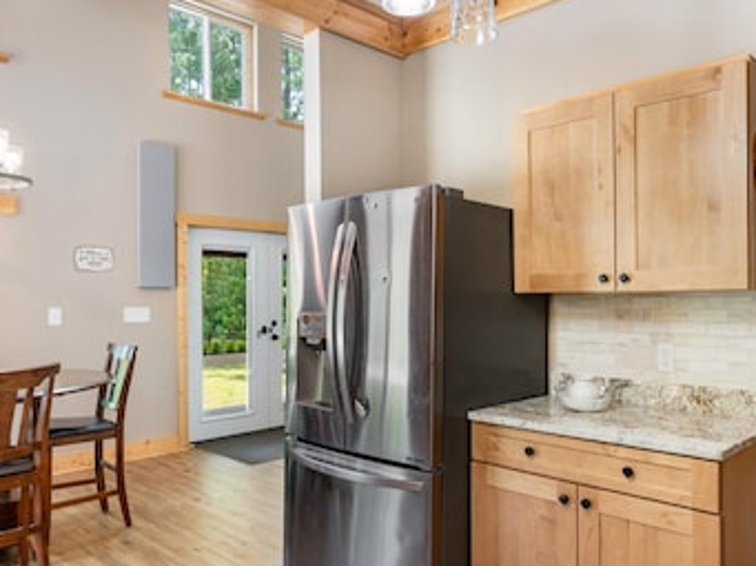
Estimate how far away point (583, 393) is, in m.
2.434
